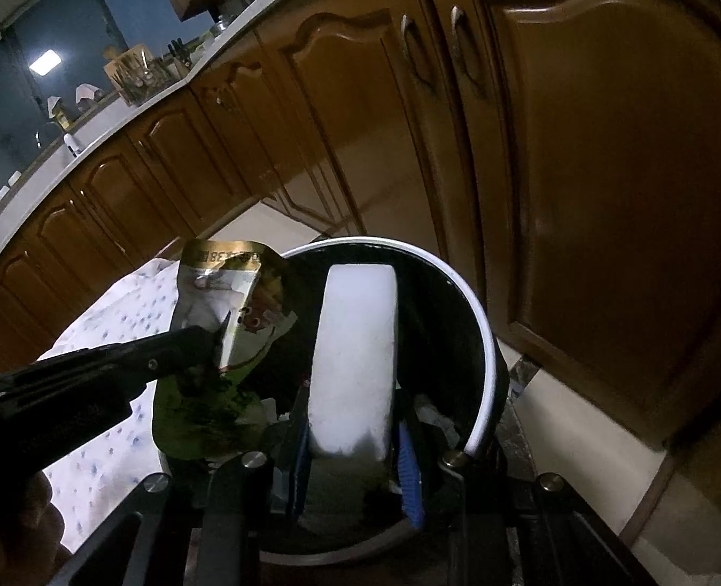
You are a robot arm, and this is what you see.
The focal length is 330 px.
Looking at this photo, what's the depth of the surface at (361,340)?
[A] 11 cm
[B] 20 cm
[A] 11 cm
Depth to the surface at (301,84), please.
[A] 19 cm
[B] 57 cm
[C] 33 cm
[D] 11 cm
[B] 57 cm
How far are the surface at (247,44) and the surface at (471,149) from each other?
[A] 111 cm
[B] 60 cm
[B] 60 cm
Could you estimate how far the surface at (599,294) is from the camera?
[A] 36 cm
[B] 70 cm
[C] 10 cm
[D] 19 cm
[A] 36 cm
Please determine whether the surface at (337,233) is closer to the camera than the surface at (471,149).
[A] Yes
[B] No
[B] No
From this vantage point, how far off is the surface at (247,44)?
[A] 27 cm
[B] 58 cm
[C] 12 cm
[B] 58 cm
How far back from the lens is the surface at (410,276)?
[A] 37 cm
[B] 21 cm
[B] 21 cm
